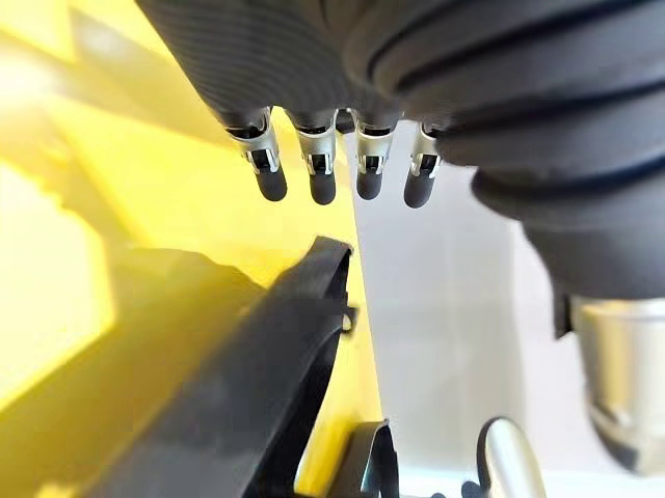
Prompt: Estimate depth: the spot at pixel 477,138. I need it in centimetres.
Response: The distance from the camera to the spot at pixel 477,138 is 6.1 cm.

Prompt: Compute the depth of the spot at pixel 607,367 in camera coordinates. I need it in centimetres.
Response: The camera is separated from the spot at pixel 607,367 by 10.8 cm.

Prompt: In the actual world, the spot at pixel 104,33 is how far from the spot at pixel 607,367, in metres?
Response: Between the spot at pixel 104,33 and the spot at pixel 607,367, the distance is 0.246 m.

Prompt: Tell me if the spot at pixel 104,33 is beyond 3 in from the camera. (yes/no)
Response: Yes.

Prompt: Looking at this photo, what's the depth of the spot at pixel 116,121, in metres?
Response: The range from the camera to the spot at pixel 116,121 is 0.153 m.

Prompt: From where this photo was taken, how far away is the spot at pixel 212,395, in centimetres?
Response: The camera sees the spot at pixel 212,395 at a depth of 15.4 cm.

